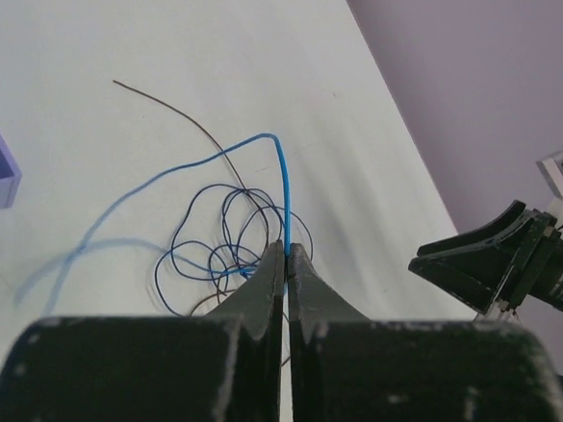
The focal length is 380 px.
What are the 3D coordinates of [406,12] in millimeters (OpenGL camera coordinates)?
(246, 391, -723)

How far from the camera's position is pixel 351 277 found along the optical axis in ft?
1.672

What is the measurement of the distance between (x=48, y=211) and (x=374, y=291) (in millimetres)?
408

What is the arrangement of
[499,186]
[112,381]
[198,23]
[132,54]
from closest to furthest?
[112,381], [132,54], [198,23], [499,186]

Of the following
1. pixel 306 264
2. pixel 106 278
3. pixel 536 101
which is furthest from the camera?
pixel 536 101

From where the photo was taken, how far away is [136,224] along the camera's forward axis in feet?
1.158

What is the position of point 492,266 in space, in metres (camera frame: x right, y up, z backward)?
(0.193, -0.051, -0.337)

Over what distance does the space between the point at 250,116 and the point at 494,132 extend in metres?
0.488

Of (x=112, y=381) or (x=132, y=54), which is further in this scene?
(x=132, y=54)

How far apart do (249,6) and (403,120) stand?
407mm

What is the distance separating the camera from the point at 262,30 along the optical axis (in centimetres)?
54.0

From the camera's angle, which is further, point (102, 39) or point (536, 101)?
point (536, 101)

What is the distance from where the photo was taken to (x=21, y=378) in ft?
0.105

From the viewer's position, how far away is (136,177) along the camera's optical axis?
0.366 m

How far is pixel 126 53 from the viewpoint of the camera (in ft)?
1.298

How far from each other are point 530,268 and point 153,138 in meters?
0.377

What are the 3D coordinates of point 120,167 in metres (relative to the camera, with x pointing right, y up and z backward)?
(-0.152, 0.041, -0.359)

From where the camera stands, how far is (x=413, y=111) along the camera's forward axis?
779 millimetres

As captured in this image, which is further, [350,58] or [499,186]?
[499,186]

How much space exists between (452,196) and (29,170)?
741mm

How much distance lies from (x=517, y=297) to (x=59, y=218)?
405 millimetres

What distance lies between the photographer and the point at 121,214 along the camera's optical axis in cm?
34.7

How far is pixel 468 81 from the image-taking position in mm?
692
